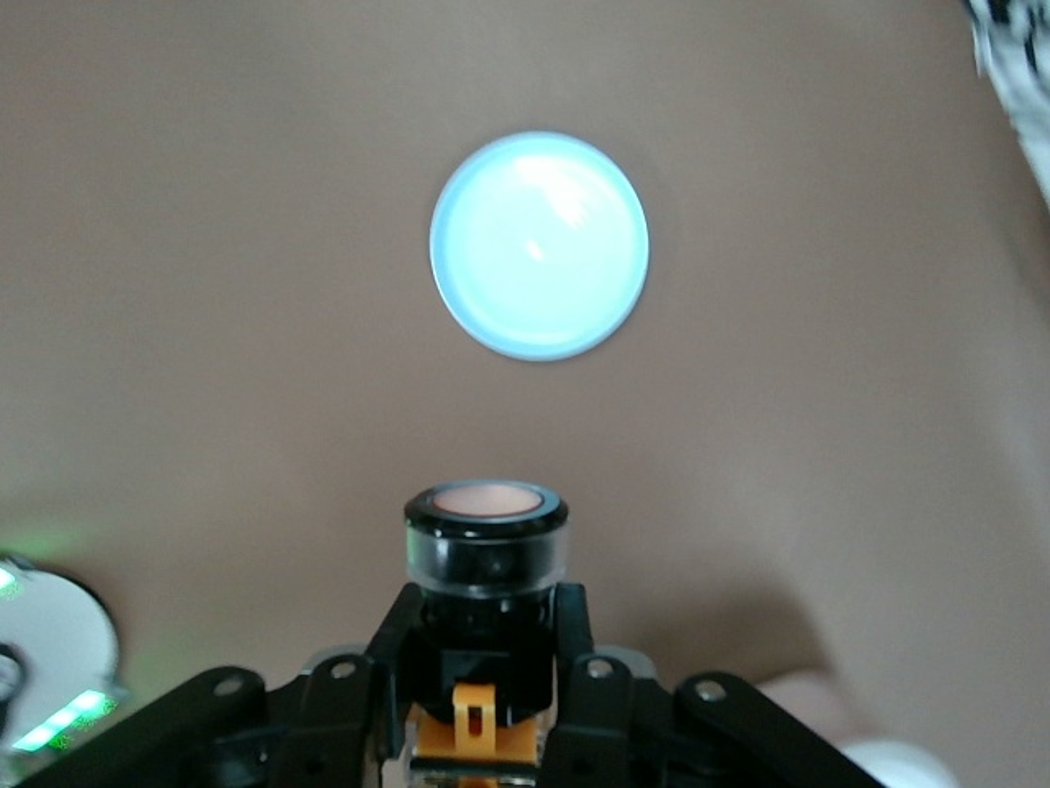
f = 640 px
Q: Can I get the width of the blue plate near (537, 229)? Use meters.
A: 0.186 meters
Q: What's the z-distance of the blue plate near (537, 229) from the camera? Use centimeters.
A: 55.1 centimeters
